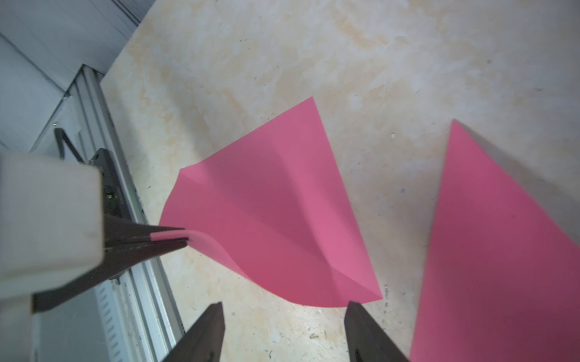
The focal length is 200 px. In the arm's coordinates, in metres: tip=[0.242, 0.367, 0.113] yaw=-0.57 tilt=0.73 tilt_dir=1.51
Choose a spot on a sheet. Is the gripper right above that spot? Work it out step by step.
Sheet: at (276, 219)
Where the gripper would land: (329, 268)
Error right in the picture: about -0.053 m
Error up in the picture: about 0.041 m
Picture right, in the arm's axes = (cos(yaw), sin(yaw)) = (cos(-0.57), sin(-0.57)) = (0.842, -0.540)
Picture up, in the arm's axes = (-sin(yaw), cos(yaw)) = (0.540, 0.842)
Move = error right * picture right + error up * picture up = -0.053 * (0.842, -0.540) + 0.041 * (0.540, 0.842) = (-0.022, 0.063) m
Goal = tip + move = (0.242, 0.367) + (-0.022, 0.063) = (0.220, 0.430) m
Length of the move = sqrt((-0.022)^2 + 0.063^2) = 0.067 m
Lined up (within 0.02 m)? 0.067 >= 0.02, so no
